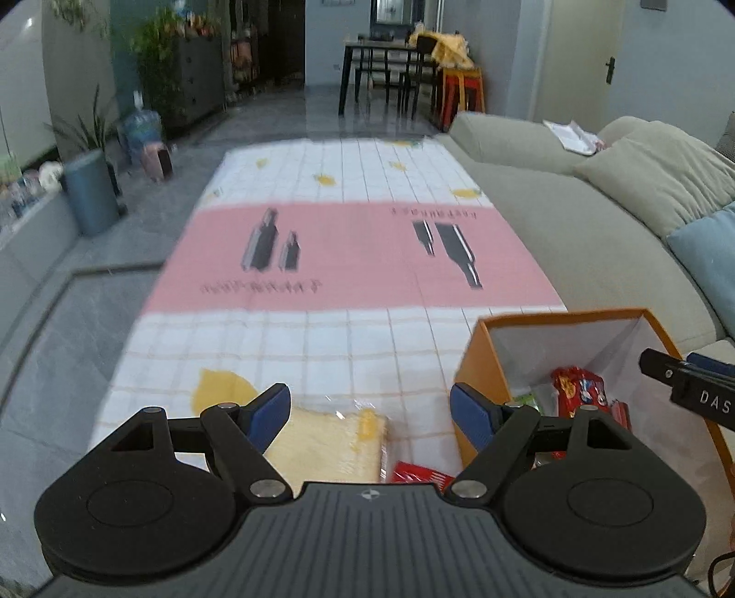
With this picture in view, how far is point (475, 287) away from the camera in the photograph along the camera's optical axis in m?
0.451

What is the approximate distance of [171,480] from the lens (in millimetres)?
55

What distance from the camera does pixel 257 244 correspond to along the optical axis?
0.498 m

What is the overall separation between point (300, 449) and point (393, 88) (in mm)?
4295

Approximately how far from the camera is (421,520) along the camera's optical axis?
0.051 metres

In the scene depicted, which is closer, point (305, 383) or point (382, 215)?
point (305, 383)

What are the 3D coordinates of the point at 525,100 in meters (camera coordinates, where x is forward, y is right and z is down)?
(1.970, 1.121, -1.493)

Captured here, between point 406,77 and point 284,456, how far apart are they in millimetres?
3597

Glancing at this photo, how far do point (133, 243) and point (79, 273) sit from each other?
288mm

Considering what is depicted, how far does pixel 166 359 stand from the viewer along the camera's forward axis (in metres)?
0.337

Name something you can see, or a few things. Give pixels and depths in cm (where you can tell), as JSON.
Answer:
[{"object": "grey sofa", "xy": [597, 239], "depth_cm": 57.6}, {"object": "dining table", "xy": [347, 75], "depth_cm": 268.7}, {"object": "orange box", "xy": [478, 368], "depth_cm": 24.2}, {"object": "pink band", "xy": [349, 253]}, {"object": "red snack packet", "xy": [577, 387], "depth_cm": 29.6}, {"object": "blue bin", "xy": [90, 193], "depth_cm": 112.8}]

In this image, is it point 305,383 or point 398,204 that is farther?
point 398,204

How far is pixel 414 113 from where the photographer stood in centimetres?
292.5

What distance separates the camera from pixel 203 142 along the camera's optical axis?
2.202 meters

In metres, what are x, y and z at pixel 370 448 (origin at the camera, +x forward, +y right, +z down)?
(0.256, 0.000, 0.112)

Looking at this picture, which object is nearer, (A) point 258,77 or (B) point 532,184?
(B) point 532,184

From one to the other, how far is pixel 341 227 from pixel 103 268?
1.154m

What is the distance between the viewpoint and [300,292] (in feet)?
1.398
